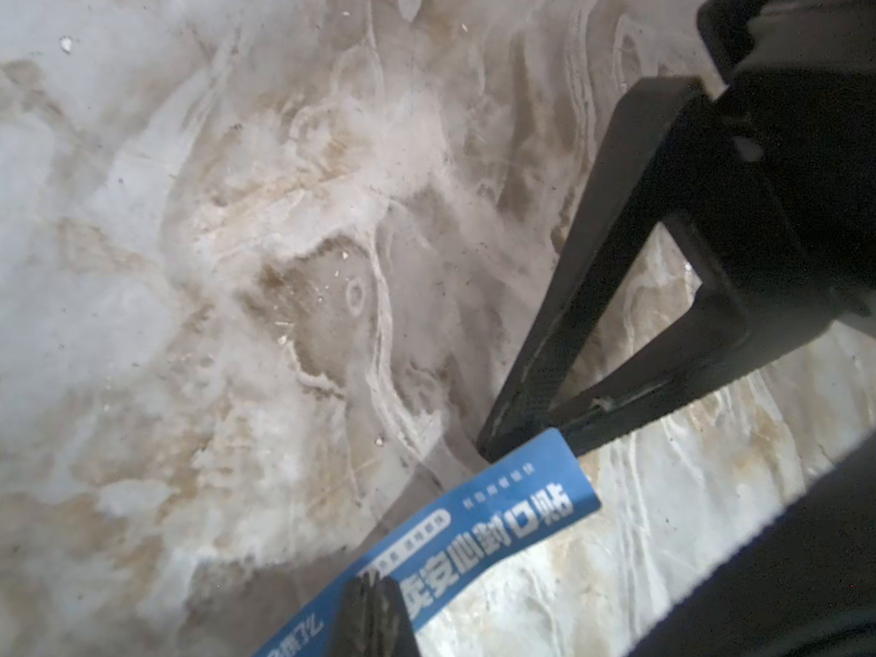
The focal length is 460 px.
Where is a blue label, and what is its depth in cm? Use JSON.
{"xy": [530, 495], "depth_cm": 9.4}
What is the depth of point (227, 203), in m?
0.115
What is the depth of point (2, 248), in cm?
9.9
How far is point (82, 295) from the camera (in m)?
0.101
